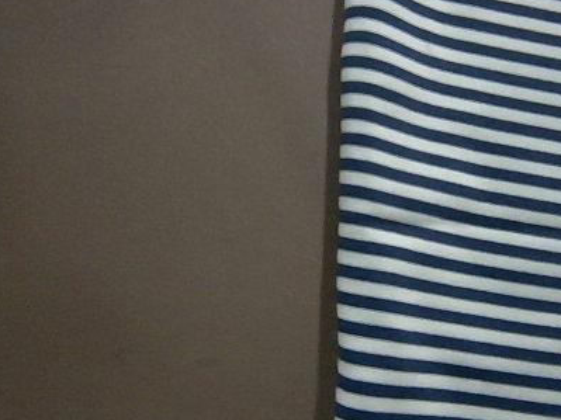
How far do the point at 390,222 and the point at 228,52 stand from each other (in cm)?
5.9

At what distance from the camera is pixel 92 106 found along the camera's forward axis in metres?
0.163

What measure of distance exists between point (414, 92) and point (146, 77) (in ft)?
0.221

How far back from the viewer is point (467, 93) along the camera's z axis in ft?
0.544

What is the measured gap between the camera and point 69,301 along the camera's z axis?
16.1cm

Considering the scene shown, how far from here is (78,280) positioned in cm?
16.2

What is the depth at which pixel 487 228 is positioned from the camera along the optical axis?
163mm

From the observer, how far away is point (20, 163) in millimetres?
163

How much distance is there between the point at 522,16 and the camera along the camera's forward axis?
16.8 cm

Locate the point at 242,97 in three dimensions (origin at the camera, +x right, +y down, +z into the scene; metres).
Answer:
(-0.010, -0.028, 0.164)

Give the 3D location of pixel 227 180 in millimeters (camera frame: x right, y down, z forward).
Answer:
(-13, -7, 163)

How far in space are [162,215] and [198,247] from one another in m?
0.012

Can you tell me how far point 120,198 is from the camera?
163 mm

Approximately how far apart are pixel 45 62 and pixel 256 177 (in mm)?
59

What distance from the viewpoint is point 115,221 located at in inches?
6.39

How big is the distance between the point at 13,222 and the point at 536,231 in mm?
129

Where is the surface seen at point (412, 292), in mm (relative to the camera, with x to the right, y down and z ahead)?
(33, 20, 161)
